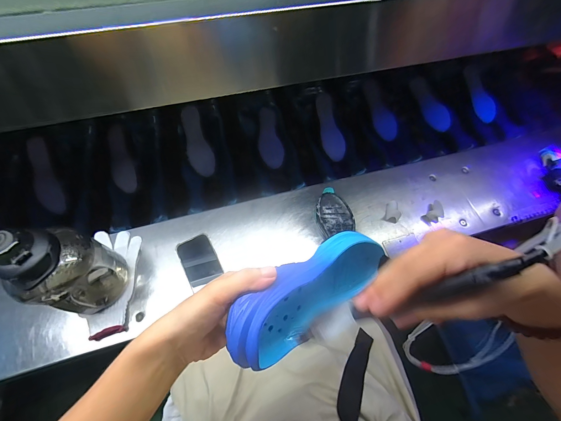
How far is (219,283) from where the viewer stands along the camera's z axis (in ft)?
0.684

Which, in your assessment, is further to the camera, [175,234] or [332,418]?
[175,234]

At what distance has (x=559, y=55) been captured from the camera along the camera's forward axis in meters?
1.163

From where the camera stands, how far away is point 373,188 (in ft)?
2.198

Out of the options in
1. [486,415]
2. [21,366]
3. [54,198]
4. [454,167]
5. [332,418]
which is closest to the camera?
[332,418]

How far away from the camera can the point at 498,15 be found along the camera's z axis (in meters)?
0.818

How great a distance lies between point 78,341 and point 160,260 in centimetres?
19.6

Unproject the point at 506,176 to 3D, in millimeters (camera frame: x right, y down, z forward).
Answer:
(661, -99, 749)

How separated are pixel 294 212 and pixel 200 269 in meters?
0.251

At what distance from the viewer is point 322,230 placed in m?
0.579

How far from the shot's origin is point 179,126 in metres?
0.759

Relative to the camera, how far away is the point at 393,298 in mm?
184

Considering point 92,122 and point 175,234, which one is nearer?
point 175,234

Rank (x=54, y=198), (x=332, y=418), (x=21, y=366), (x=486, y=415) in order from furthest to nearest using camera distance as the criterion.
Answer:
(x=486, y=415) > (x=54, y=198) > (x=21, y=366) > (x=332, y=418)

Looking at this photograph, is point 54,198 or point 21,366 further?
point 54,198

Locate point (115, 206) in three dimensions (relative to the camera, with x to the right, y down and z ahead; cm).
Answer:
(-41.8, -1.0, 65.0)

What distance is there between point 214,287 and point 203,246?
36.3 cm

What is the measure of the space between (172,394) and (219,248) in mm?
279

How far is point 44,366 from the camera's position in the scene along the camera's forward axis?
0.457m

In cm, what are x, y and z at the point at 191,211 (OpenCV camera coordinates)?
(-22.7, 0.2, 65.0)

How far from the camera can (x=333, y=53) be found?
2.276 feet

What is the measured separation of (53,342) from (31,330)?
5.0cm
